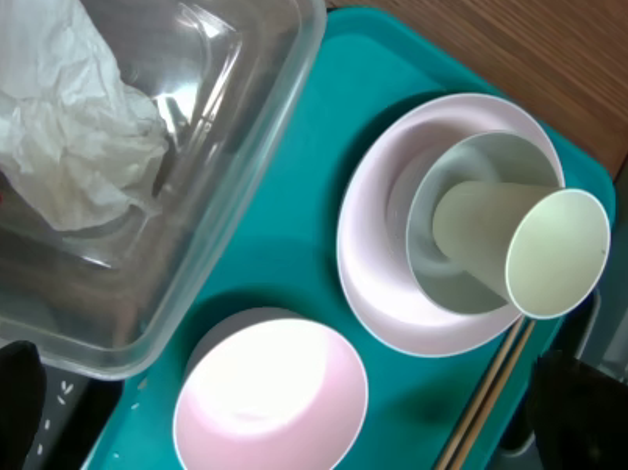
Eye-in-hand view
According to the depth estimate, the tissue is 24.0 cm from the camera.
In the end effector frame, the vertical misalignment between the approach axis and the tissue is 0.6 cm up.
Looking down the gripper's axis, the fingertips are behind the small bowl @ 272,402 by 17.2 cm.
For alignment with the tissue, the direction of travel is left.
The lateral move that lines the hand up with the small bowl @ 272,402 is 1.1 cm left.
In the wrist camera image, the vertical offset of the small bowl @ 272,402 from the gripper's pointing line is 20.5 cm down.
